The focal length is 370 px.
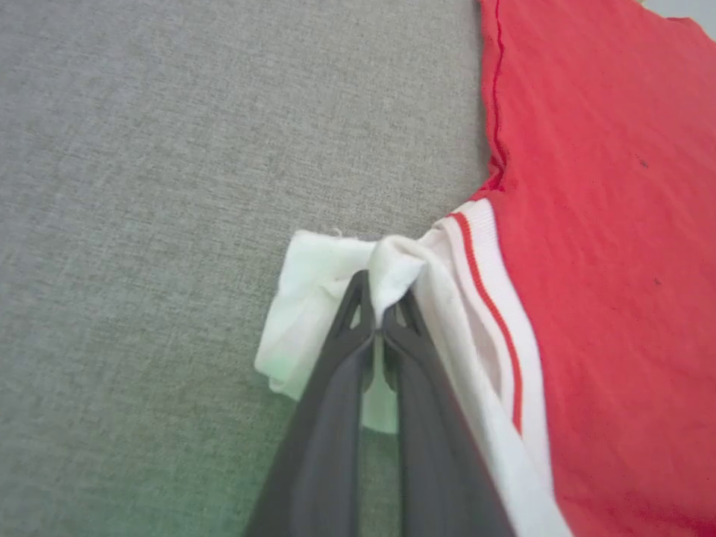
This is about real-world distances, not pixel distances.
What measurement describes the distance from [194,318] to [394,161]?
3.50 inches

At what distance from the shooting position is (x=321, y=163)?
131mm

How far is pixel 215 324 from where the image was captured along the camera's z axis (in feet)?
0.347

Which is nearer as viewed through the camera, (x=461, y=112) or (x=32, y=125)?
(x=32, y=125)

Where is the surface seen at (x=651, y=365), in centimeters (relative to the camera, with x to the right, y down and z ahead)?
(10.2, 3.4, 12.3)

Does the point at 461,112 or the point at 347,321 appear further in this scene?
the point at 461,112

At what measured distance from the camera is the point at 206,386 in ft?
0.329

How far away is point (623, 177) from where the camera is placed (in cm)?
15.9

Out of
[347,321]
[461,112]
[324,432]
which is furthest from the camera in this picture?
[461,112]

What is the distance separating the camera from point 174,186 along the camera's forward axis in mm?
118

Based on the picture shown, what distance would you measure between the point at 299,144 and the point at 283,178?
0.017 metres

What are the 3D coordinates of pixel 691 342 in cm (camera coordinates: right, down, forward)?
(12.5, 2.8, 13.0)

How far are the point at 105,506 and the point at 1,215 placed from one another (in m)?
0.088

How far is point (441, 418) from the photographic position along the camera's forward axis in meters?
0.062

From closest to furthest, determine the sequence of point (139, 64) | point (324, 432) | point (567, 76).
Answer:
point (324, 432), point (139, 64), point (567, 76)

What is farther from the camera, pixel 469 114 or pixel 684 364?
pixel 469 114

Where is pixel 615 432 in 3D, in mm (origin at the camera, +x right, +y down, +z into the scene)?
(78, 50, 108)

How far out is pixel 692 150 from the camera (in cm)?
18.0

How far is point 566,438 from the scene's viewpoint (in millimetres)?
107

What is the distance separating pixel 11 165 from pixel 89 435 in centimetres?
8.8

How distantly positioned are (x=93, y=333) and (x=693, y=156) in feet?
0.889

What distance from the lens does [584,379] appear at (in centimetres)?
11.3

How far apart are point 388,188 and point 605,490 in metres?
0.116
